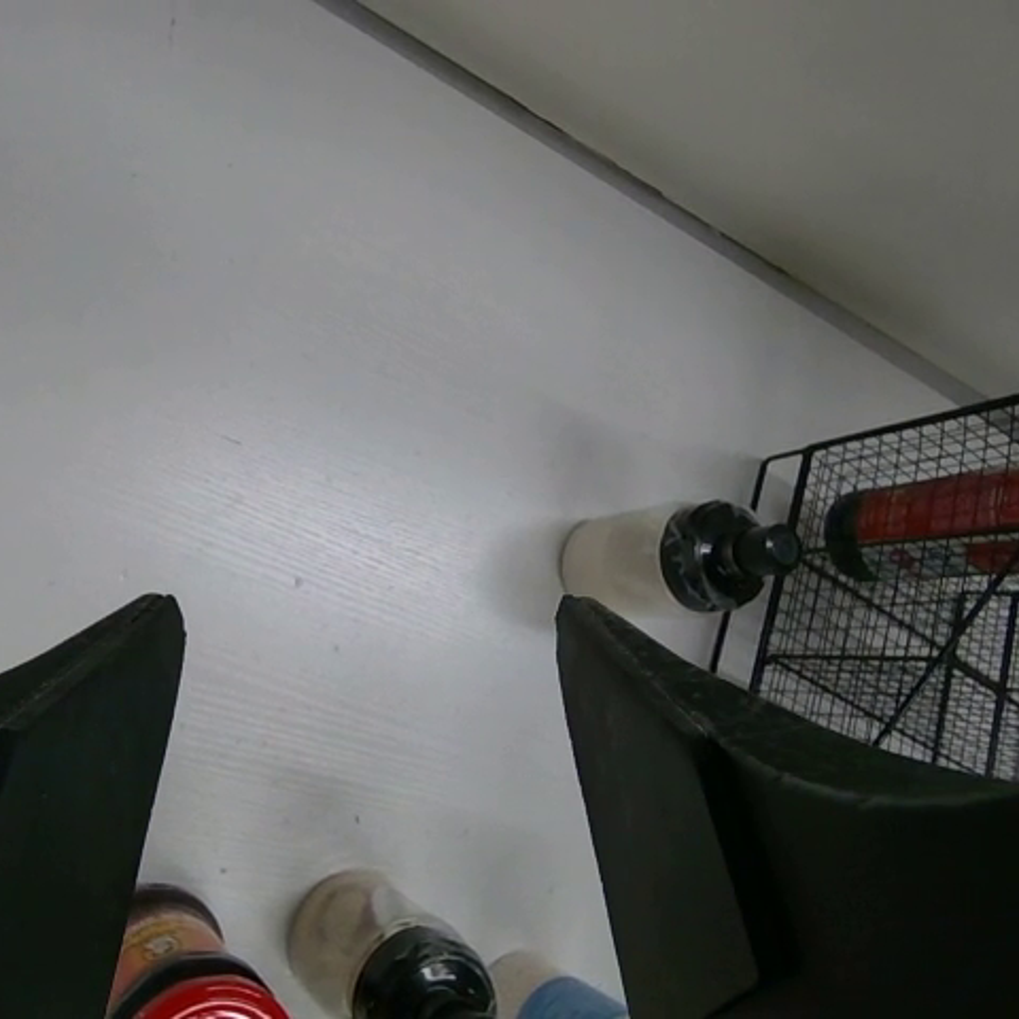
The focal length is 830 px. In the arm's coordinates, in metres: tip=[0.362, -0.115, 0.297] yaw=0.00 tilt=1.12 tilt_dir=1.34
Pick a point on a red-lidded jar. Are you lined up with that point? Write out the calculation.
Red-lidded jar: pixel (175, 966)
Where the gripper would land if it went straight down: (136, 650)
Offset right in the image: about 0.003 m
Offset up in the image: about -0.111 m
Image right, in the arm's axes = (cos(yaw), sin(yaw)) = (cos(0.00), sin(0.00)) = (1.000, 0.000)
Image up, in the arm's axes = (-sin(yaw), cos(yaw)) = (0.000, 1.000)
Move = offset right * image right + offset up * image up = 0.003 * (1.000, 0.000) + (-0.111) * (0.000, 1.000) = (0.003, -0.111) m
New position = tip + move = (0.362, -0.115) + (0.003, -0.111) = (0.365, -0.226) m
Length of the move = sqrt(0.003^2 + (-0.111)^2) = 0.111 m
Lined up (within 0.02 m)? 0.111 >= 0.02, so no
